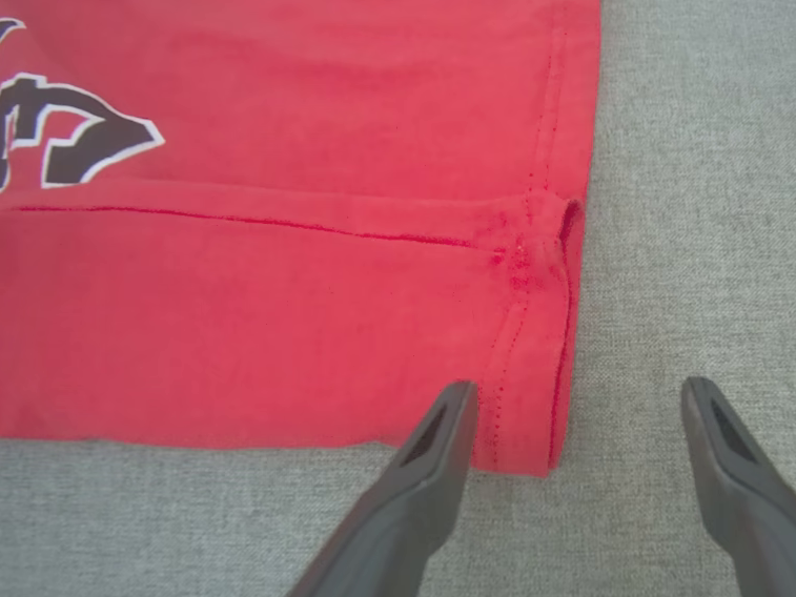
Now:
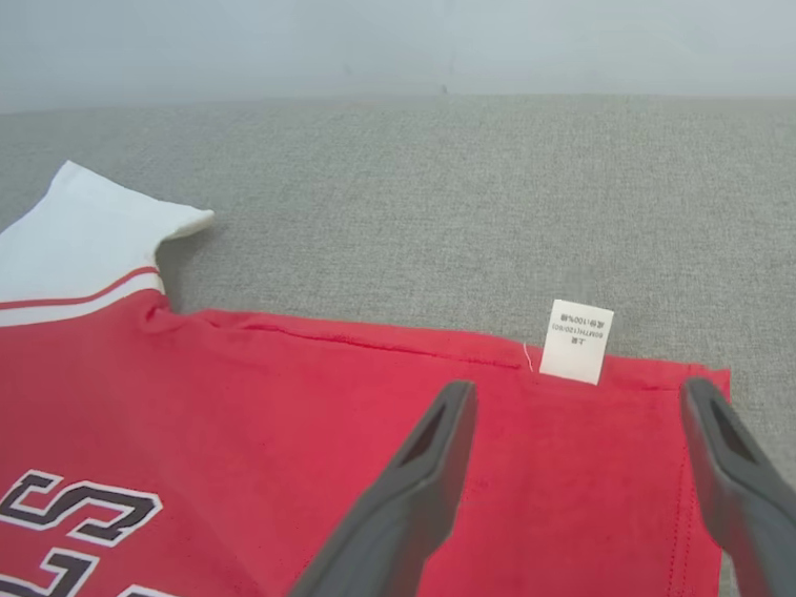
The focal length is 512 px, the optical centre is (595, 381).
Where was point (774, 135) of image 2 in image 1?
out of view
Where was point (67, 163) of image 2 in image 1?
out of view
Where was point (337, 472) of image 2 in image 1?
[211, 208]
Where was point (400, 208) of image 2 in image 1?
out of view
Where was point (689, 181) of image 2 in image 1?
out of view
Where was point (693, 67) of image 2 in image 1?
out of view
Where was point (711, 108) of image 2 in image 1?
out of view
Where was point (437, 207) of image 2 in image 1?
out of view
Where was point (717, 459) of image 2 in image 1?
on the gripper
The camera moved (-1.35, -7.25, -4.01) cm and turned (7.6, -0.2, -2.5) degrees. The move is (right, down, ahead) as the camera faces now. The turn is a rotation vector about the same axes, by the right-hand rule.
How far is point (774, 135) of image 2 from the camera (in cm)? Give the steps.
Match in image 1: out of view, so can't triangulate
Depth by eye ≈ 32.2 cm
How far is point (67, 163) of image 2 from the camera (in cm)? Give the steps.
Match in image 1: out of view, so can't triangulate
Depth by eye ≈ 29.6 cm
